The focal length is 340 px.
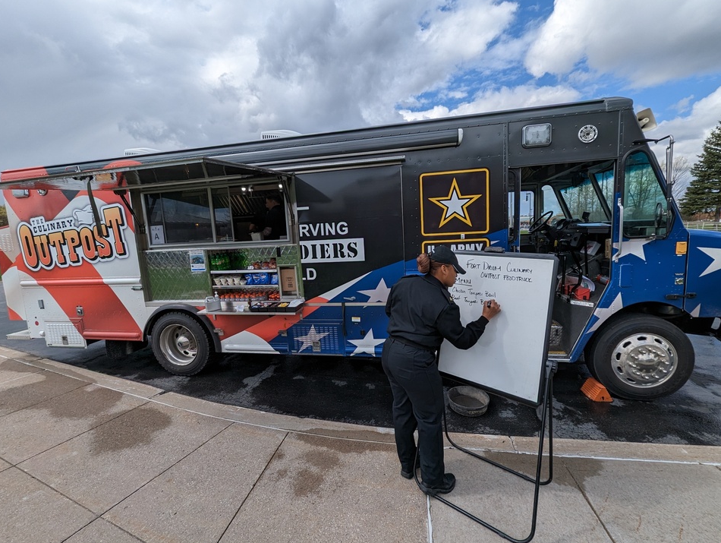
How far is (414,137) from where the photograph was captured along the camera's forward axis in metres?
3.69

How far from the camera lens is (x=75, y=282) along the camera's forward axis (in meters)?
4.91

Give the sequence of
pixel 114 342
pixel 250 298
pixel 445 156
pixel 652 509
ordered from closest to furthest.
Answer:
pixel 652 509
pixel 445 156
pixel 250 298
pixel 114 342

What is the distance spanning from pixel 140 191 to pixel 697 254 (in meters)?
6.41

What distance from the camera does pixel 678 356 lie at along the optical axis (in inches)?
137

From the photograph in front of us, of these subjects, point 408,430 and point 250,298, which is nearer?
point 408,430

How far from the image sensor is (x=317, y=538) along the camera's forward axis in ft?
6.98

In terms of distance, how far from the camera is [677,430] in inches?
126

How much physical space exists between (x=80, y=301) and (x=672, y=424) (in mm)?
7277

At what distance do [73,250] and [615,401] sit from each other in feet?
23.2

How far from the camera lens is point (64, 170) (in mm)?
4678

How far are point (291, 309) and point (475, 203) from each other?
239cm

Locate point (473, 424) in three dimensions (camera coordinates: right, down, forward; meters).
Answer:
(1.12, 1.52, 3.45)

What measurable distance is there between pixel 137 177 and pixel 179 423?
110 inches

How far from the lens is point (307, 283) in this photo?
13.8 ft

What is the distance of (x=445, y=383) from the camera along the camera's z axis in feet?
14.4

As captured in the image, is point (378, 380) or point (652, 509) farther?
point (378, 380)

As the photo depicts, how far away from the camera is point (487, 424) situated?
3.45 meters

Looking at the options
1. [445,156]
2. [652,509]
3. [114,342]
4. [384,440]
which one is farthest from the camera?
[114,342]

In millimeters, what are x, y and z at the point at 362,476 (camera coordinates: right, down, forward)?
(16, 1537, 2613)

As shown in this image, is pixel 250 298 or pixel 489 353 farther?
pixel 250 298

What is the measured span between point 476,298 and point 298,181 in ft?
8.25

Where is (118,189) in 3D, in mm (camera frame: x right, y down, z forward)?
(-3109, -1059, 4432)
